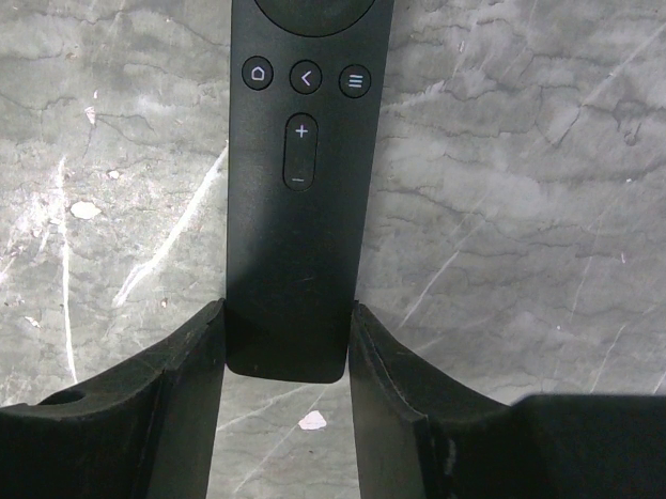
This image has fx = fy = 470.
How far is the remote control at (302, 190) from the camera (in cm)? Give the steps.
True size ≈ 3.8 cm
Endpoints: (228, 189), (368, 192)
Size in pixels = √((368 − 228)² + (192 − 189)²) = 140 px
Distance from the camera = focal length × true size ÷ size in pixels = 470 × 3.8 ÷ 140 = 12.8 cm
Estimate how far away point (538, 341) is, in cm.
15.6
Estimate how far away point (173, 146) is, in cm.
13.3
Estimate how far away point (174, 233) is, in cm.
14.3
